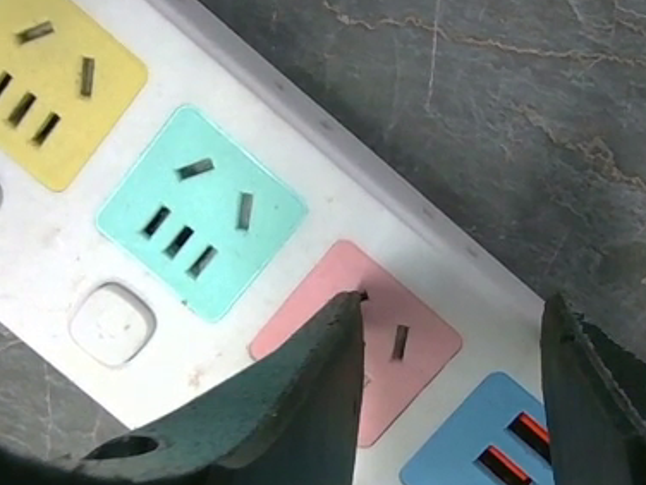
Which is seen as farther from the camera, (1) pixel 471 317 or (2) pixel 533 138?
(2) pixel 533 138

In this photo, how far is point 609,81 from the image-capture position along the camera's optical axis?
0.536 ft

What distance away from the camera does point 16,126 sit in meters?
0.16

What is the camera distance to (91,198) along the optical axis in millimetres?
162

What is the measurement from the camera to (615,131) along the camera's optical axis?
0.17 meters

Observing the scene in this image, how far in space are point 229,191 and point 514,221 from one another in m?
0.07

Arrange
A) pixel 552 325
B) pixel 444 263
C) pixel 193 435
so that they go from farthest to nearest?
pixel 444 263, pixel 552 325, pixel 193 435

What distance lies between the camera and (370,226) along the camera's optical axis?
0.15 meters

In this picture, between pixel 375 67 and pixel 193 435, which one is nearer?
pixel 193 435

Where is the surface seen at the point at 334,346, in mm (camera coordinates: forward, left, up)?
(113, -2, -16)

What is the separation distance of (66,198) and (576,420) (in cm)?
11.4

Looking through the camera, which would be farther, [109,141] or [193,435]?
[109,141]

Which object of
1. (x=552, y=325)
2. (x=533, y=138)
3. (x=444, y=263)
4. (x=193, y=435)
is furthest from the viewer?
(x=533, y=138)

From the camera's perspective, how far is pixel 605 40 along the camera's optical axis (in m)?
0.16

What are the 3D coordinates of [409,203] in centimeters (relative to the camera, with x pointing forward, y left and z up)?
(15.2, -1.8, 0.8)

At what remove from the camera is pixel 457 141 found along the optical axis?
0.571ft

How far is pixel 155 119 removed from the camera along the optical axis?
0.512 ft

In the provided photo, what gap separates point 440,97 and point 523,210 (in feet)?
0.11

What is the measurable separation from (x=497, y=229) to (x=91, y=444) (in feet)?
0.40

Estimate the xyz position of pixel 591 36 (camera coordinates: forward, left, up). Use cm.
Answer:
(16.3, -6.2, 4.8)

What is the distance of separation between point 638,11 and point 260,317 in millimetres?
108

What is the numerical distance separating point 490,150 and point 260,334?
6.8cm

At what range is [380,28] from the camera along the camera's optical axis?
6.84 inches
